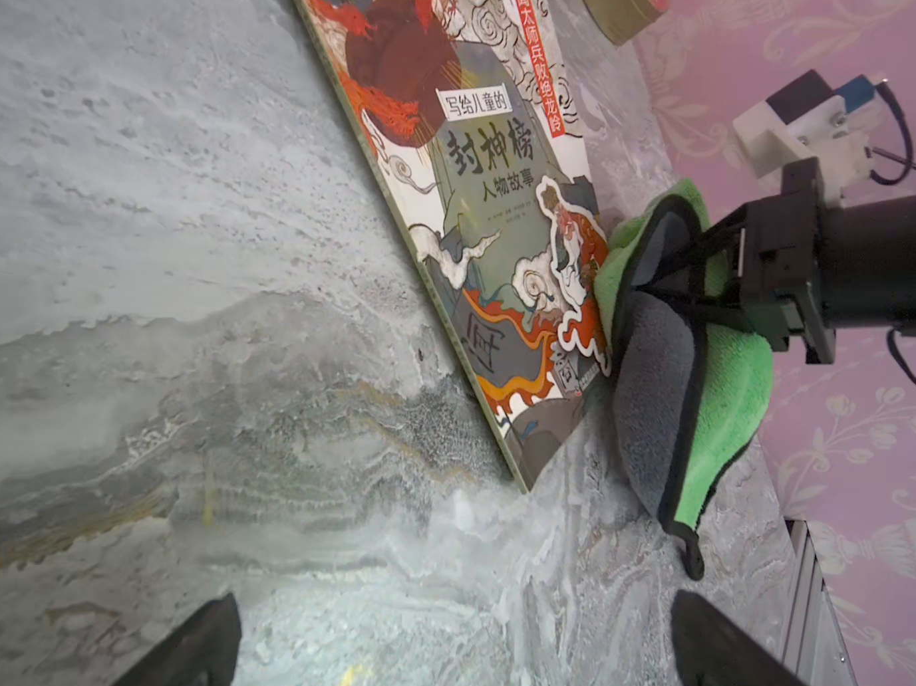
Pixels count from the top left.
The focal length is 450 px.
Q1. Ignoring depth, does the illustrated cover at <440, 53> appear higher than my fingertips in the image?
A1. yes

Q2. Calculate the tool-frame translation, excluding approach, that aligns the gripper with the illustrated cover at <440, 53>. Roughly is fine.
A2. left 1 cm / up 12 cm

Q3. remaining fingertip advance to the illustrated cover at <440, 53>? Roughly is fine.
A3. 20 cm

